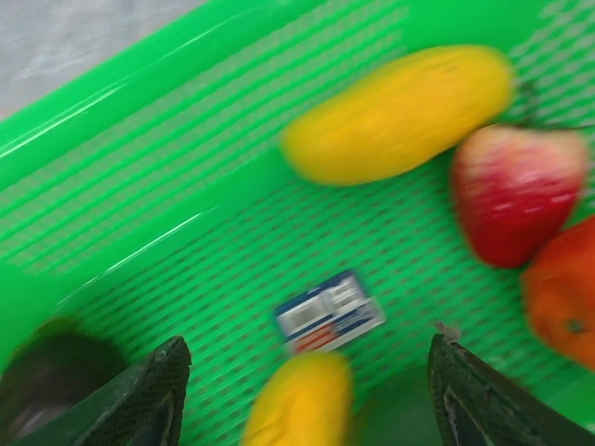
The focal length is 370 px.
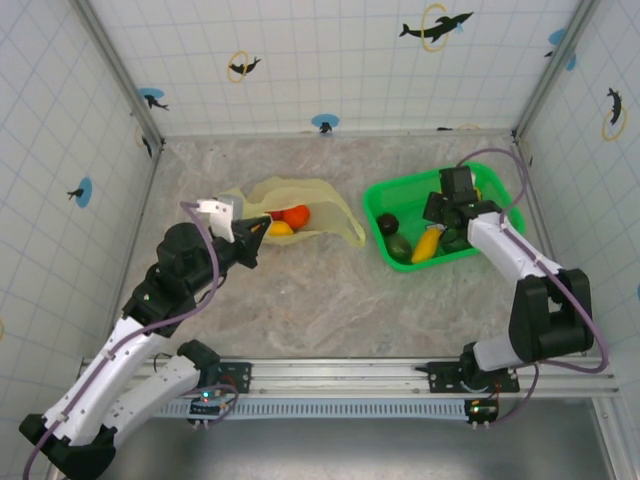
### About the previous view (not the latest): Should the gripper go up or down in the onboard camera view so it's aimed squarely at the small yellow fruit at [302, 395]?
down

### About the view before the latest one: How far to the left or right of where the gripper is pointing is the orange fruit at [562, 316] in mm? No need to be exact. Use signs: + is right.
108

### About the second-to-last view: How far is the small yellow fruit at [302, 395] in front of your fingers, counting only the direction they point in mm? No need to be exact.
38

